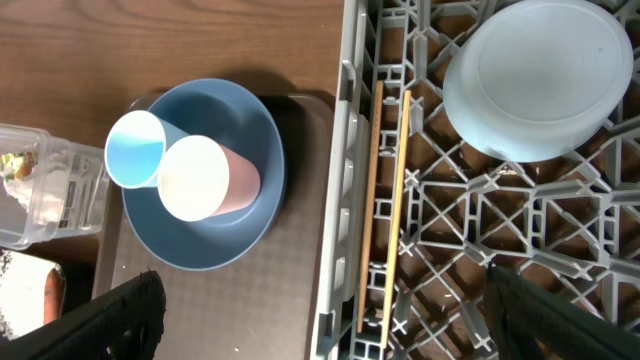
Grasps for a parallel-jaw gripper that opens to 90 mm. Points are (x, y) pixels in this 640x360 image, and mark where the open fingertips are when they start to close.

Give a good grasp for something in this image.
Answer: [[61, 322], [78, 258]]

